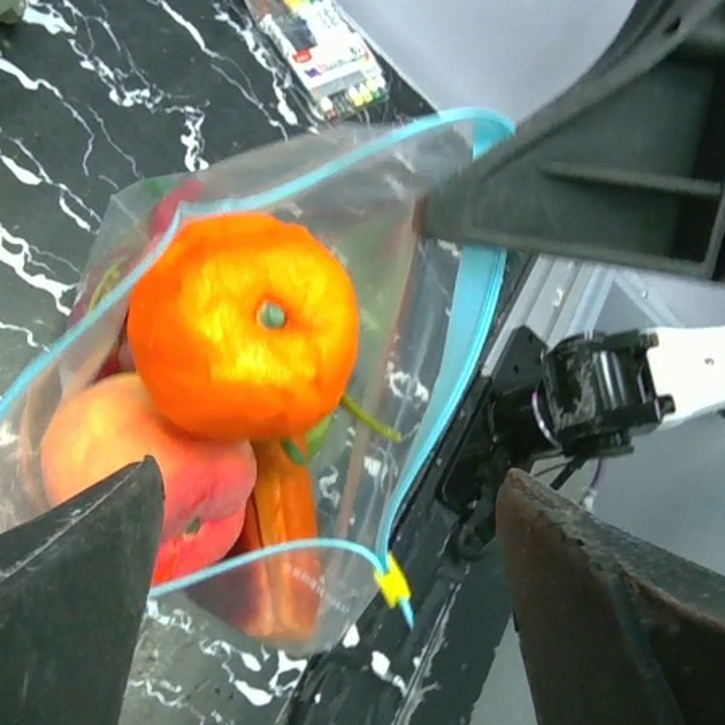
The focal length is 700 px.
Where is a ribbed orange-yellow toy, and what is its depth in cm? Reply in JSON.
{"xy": [244, 297], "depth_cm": 17.7}
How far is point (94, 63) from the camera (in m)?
0.50
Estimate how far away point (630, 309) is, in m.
0.74
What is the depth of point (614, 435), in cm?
47.8
